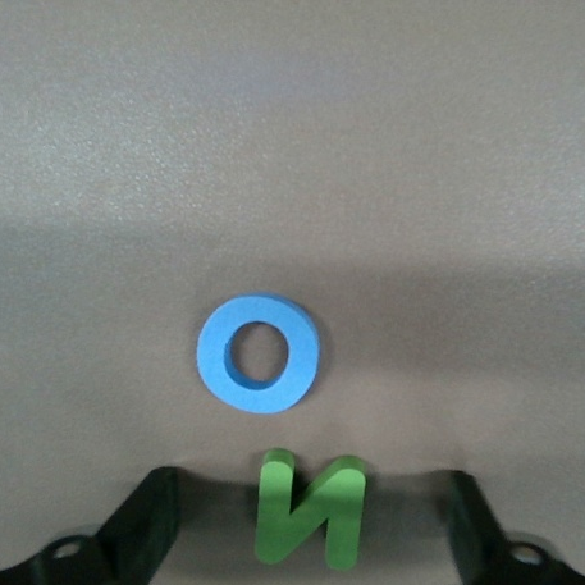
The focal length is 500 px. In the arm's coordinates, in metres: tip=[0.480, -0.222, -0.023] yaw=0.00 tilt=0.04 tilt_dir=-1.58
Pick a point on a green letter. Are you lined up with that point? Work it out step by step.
Green letter: at (333, 498)
Spot straight below the gripper: (313, 500)
Gap right in the image ≈ 0.007 m
Gap up in the image ≈ 0.013 m
Image right, in the arm's axes = (cos(yaw), sin(yaw)) = (cos(0.00), sin(0.00)) = (1.000, 0.000)
Image up, in the arm's axes = (-sin(yaw), cos(yaw)) = (0.000, 1.000)
Move = gap right × image right + gap up × image up = 0.007 × (1.000, 0.000) + 0.013 × (0.000, 1.000) = (0.007, 0.013) m
Goal = tip + move = (0.480, -0.222) + (0.007, 0.013) = (0.487, -0.209) m
Length of the move = √(0.007² + 0.013²) = 0.015 m
Lined up (within 0.02 m)? 0.015 < 0.02, so yes
